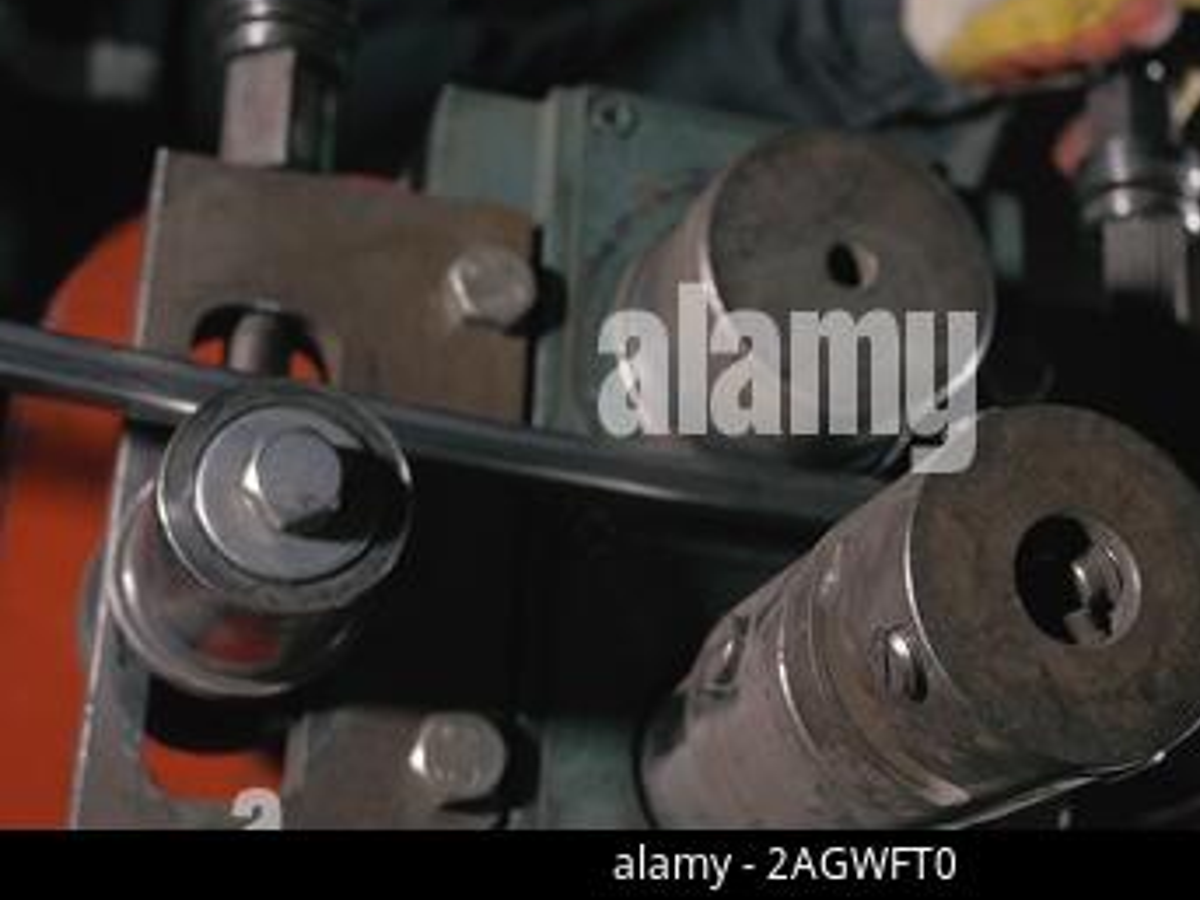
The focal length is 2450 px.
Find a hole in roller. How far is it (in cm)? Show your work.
Pixel: (1079, 583)
Edges: (1037, 523), (1117, 639)
Size in the image = √((1117 − 1037)² + (639 − 523)²) = 141 px
Physical size ≈ 3.7 cm
Depth = focal length × physical size ÷ size in the image = 2450 × 3.7 ÷ 141 = 64.3 cm
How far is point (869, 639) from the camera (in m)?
0.645
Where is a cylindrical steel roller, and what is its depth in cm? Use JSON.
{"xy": [960, 646], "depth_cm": 62.3}
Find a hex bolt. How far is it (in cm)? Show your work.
Pixel: (460, 758)
Edges: (414, 744), (505, 772)
Size in the image = √((505 − 414)² + (772 − 744)²) = 95 px
Physical size ≈ 3.1 cm
Depth = focal length × physical size ÷ size in the image = 2450 × 3.1 ÷ 95 = 79.9 cm
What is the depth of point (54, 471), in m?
0.899
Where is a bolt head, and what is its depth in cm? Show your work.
Pixel: (295, 481)
Edges: (292, 432), (302, 534)
Size in the image = √((302 − 292)² + (534 − 432)²) = 102 px
Physical size ≈ 2.9 cm
Depth = focal length × physical size ÷ size in the image = 2450 × 2.9 ÷ 102 = 69.7 cm
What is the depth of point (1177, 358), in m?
0.943
